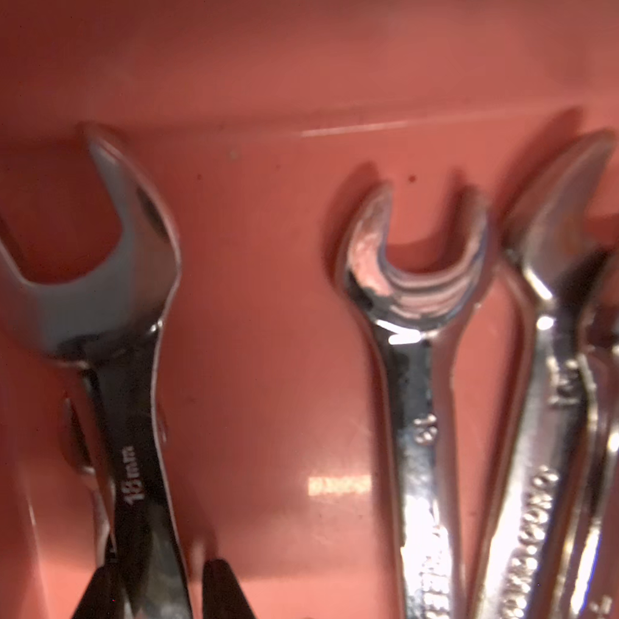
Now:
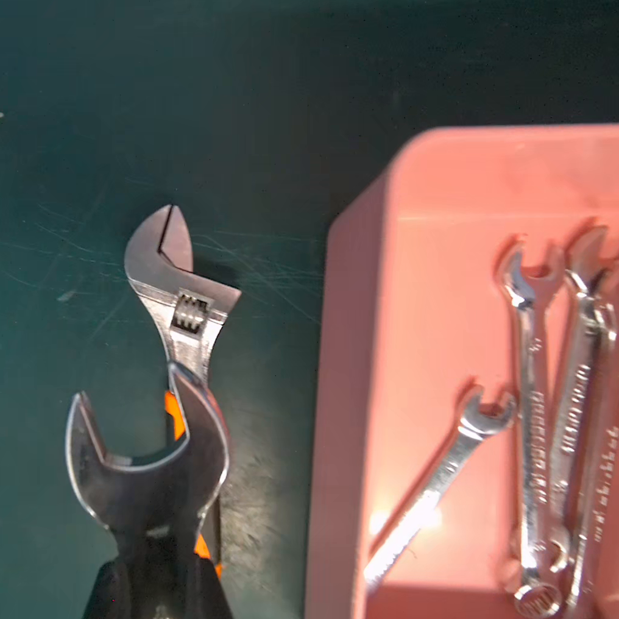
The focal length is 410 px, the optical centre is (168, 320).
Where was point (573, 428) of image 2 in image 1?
[519, 598]
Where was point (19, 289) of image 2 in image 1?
out of view
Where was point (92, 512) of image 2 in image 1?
moved
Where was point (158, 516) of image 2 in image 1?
moved
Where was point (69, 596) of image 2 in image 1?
out of view
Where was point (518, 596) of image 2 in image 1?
out of view
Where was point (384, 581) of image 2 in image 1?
out of view
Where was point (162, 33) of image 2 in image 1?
out of view
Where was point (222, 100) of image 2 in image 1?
out of view
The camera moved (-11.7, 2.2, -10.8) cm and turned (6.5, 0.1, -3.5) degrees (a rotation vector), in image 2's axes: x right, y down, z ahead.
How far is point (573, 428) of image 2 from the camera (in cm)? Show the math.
In image 1: (519, 598)
Lens distortion: small, but non-square pixels can throw off triangulation
Depth by eye ≈ 18.9 cm
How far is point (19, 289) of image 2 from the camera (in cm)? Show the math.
In image 1: out of view, so can't triangulate
Depth by eye ≈ 21.0 cm
